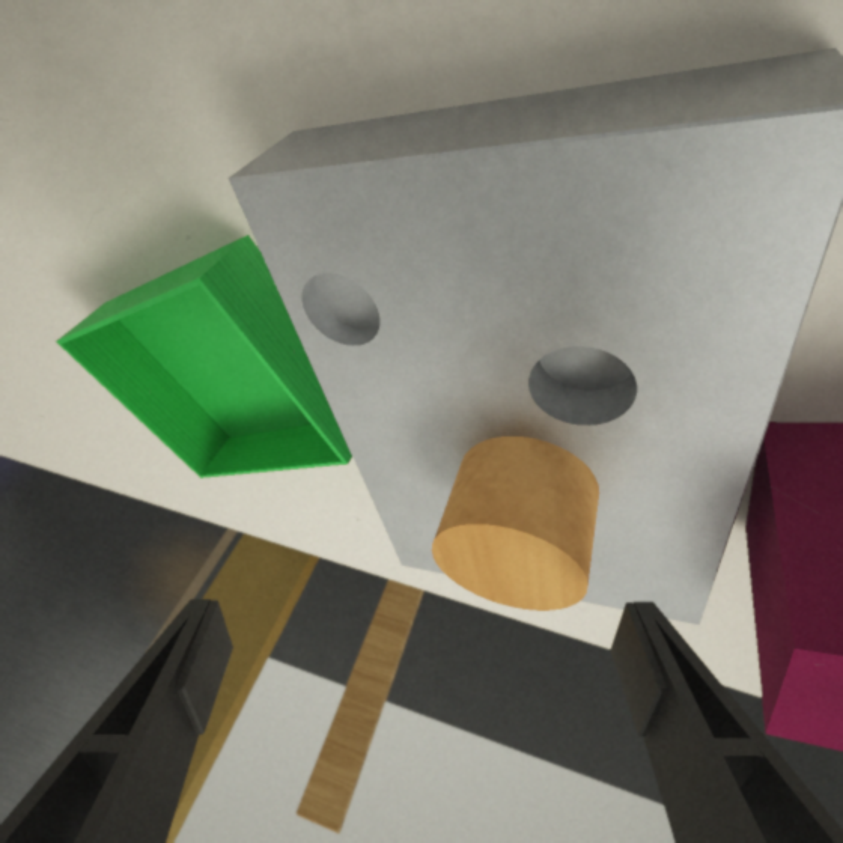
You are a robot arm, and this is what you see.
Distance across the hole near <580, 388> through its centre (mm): 23 mm
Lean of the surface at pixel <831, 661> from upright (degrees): 88 degrees
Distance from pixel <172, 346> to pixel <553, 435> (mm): 145 mm
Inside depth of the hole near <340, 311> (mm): 7 mm
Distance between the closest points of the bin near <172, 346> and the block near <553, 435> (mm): 6 mm
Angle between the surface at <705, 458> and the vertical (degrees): 90 degrees
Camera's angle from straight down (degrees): 50 degrees
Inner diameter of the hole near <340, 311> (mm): 19 mm
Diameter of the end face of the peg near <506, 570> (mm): 37 mm
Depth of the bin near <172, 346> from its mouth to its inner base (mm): 22 mm
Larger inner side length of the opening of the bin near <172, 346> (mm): 77 mm
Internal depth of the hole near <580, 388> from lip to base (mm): 12 mm
